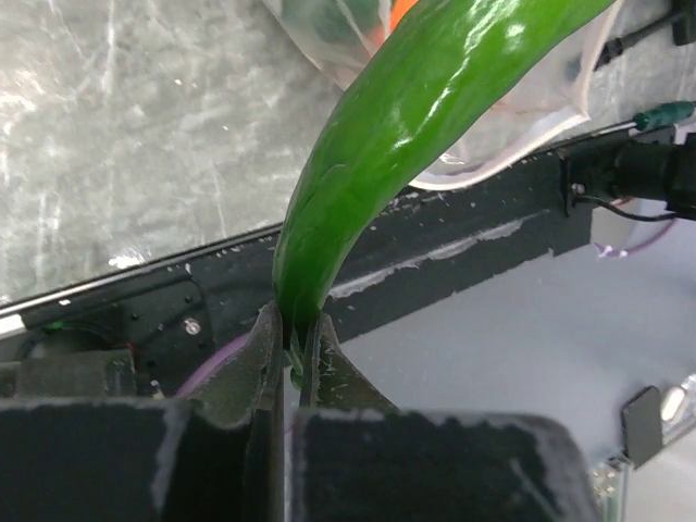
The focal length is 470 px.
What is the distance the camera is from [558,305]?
0.582 metres

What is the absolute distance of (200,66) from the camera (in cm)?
32.4

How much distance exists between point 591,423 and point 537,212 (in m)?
0.364

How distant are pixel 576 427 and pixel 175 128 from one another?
2.151 ft

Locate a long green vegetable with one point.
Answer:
(408, 121)

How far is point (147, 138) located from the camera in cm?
31.8

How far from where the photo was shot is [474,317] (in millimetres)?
515

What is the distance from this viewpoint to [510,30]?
0.094 metres

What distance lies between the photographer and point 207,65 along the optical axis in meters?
0.325

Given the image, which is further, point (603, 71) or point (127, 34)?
point (603, 71)

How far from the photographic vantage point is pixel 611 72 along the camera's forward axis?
532 millimetres

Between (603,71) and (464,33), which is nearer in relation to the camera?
(464,33)

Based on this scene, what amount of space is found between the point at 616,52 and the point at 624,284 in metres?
0.297

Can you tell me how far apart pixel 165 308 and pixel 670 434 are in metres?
0.884

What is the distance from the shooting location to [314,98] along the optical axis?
0.371m

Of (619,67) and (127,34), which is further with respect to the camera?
(619,67)

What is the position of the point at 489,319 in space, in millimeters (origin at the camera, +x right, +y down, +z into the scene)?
(156, 65, 528)

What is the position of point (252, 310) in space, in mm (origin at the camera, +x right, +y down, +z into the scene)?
(-79, 41, 386)
